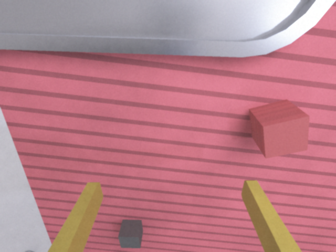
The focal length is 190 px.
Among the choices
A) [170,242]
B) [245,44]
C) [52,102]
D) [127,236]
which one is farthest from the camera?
[170,242]

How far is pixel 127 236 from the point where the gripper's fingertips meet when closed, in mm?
108

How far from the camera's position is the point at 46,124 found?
0.472 feet

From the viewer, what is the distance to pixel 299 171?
0.521 ft

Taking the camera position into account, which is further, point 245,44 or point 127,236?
point 127,236

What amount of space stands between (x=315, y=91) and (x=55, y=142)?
194mm

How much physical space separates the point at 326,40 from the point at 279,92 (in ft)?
0.118

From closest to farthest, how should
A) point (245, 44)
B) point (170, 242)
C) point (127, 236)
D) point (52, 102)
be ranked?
point (245, 44) → point (52, 102) → point (127, 236) → point (170, 242)

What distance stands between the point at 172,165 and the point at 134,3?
0.118 meters

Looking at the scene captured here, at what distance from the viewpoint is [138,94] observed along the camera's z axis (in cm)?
12.9

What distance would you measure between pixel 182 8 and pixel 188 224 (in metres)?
0.198

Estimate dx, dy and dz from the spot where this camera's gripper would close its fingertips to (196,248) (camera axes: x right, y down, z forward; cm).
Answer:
(3.3, 10.9, 10.9)

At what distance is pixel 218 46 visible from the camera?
10.2cm

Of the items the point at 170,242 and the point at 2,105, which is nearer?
the point at 2,105

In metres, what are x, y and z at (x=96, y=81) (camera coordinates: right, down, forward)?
(-0.048, -0.030, 0.125)

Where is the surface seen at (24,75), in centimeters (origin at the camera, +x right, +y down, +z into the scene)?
(-9.5, -3.4, 12.5)

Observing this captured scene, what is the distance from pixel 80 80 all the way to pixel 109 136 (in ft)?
0.152

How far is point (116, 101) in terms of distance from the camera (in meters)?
0.132

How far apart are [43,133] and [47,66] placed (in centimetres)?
5.6

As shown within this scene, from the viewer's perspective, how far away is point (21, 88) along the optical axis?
0.426 ft

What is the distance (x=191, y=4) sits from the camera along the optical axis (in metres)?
0.099

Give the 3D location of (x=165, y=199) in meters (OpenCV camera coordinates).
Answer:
(-0.003, 0.072, 0.183)

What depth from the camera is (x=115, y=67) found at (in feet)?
0.393

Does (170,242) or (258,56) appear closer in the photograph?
(258,56)

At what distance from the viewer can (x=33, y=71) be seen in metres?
0.123

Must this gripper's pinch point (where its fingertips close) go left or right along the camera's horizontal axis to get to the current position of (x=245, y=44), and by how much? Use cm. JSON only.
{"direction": "right", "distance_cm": 4.0}

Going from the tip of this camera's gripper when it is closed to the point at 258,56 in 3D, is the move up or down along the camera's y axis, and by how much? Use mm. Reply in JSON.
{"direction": "up", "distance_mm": 81}
